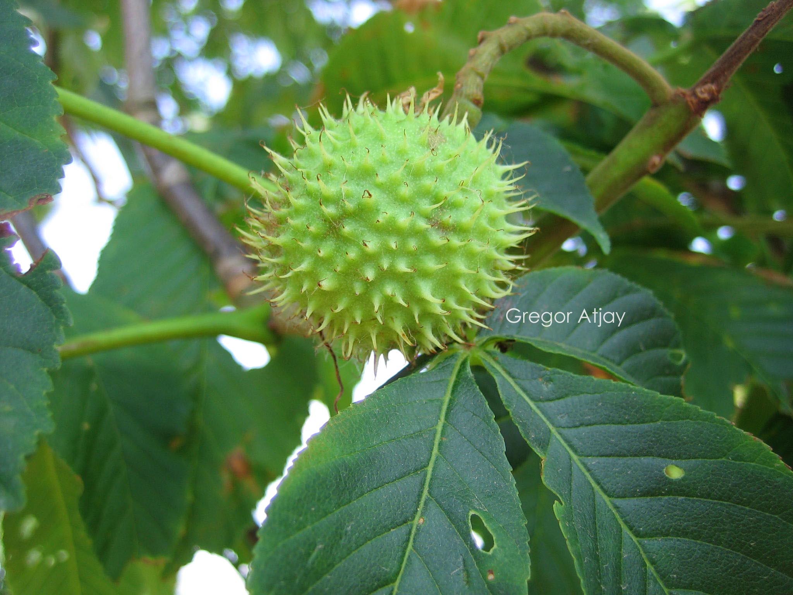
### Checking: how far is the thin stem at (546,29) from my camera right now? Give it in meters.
0.190 m

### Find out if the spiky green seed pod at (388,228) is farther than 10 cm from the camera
yes

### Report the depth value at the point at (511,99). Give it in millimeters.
274 mm

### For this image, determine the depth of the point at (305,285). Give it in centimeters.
17.7 cm

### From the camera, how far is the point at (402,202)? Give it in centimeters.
17.6 cm

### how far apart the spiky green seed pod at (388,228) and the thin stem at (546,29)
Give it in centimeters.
5.9 cm

